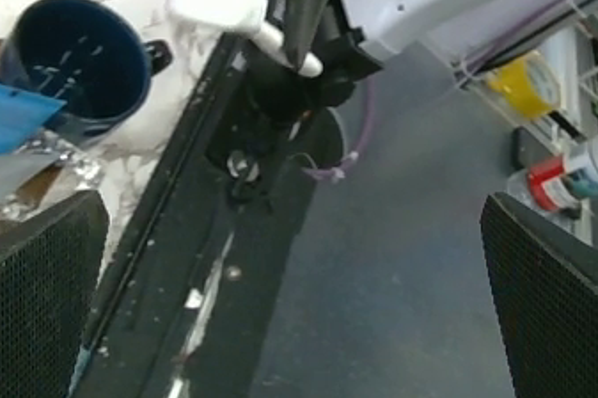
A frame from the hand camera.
Relative to my gripper, is the dark blue mug on the left or the right?

left

What is the remaining forward travel for the fingers to reach the dark blue mug (centimetres)? A rough figure will do.

26

